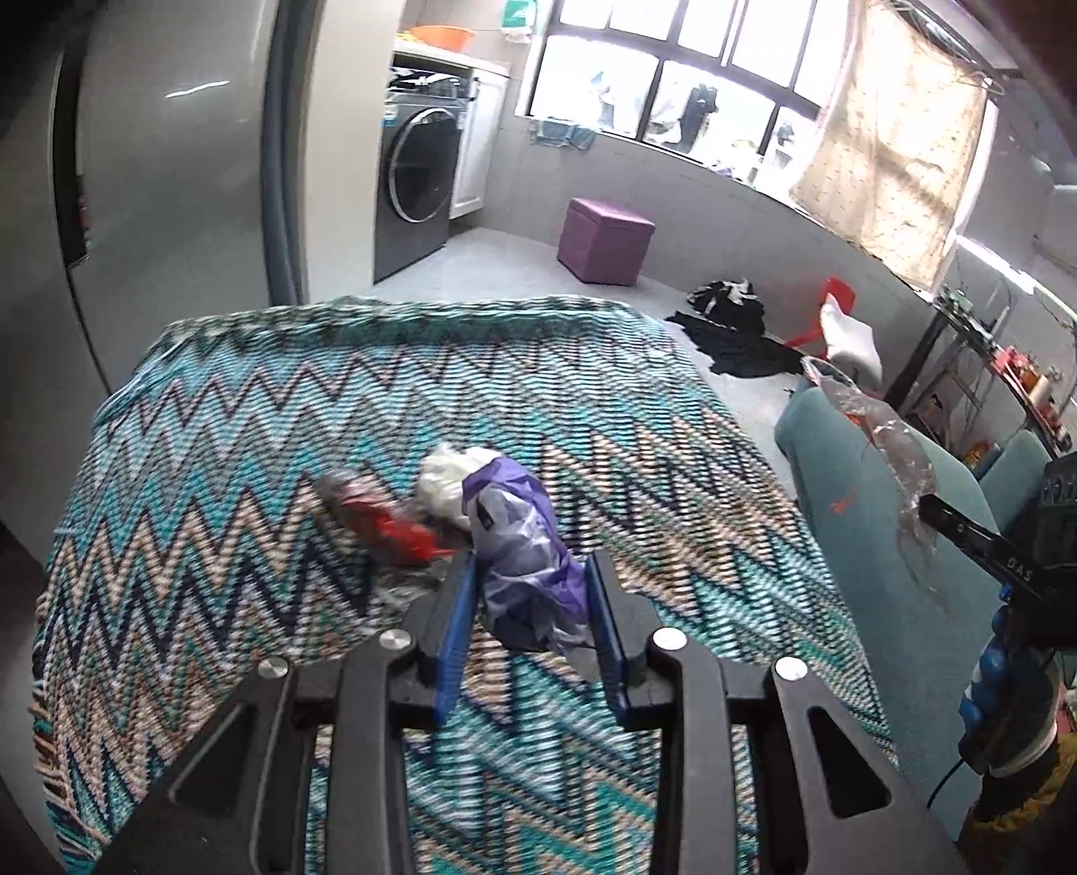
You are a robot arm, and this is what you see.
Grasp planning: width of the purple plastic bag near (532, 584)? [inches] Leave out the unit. 0.9
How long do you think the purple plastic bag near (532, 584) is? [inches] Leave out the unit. 2.4
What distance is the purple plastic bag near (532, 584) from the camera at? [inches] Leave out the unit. 4.2
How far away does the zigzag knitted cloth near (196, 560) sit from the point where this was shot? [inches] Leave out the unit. 7.1
